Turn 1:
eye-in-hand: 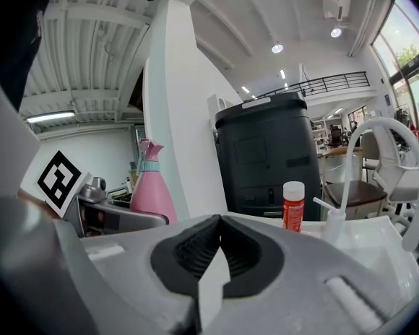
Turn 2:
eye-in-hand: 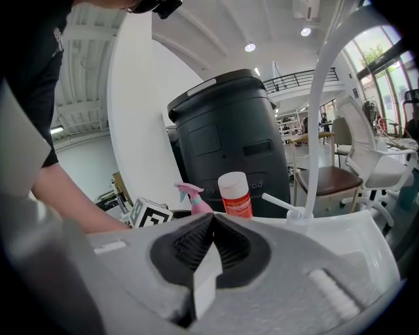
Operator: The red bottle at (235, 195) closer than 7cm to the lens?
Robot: No.
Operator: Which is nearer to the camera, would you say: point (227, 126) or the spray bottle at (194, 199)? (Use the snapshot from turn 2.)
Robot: spray bottle at (194, 199)
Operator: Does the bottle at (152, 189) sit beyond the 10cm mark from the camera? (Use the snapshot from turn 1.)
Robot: Yes.
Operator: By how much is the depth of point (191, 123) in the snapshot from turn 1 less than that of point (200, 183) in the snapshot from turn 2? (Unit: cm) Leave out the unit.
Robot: 7.2
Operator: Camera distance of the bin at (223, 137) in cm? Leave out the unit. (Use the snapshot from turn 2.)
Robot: 42.1
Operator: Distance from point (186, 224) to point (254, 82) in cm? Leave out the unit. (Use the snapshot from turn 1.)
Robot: 656.1
